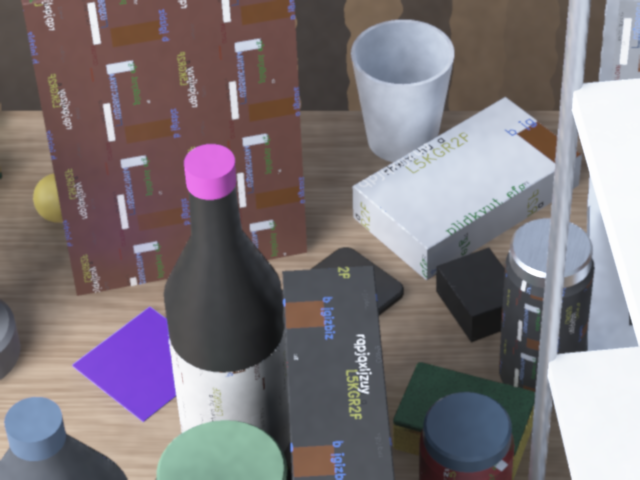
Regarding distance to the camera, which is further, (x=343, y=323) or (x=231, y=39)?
(x=231, y=39)

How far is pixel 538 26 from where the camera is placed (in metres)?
1.82

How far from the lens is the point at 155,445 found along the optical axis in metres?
1.33

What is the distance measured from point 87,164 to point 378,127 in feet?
0.90

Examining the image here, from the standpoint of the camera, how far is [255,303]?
3.788 feet

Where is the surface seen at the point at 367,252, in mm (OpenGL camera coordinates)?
(38, -10, -1457)

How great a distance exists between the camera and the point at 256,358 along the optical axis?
1.18 metres

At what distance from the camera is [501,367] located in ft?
4.42

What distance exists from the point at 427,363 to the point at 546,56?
0.60m

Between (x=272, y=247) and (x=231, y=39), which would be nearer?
(x=231, y=39)

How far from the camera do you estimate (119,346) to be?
1394mm

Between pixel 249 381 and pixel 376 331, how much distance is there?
0.396ft

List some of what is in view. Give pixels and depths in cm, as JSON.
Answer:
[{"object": "box", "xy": [461, 187], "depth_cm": 145.2}, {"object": "jar", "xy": [530, 300], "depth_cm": 126.4}]

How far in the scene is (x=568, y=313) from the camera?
50.04 inches

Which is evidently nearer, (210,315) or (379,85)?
(210,315)

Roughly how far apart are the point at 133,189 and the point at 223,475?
29.9 cm

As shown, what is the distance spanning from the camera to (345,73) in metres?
1.87

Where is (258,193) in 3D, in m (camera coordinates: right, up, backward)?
(-0.047, 0.035, -1.399)
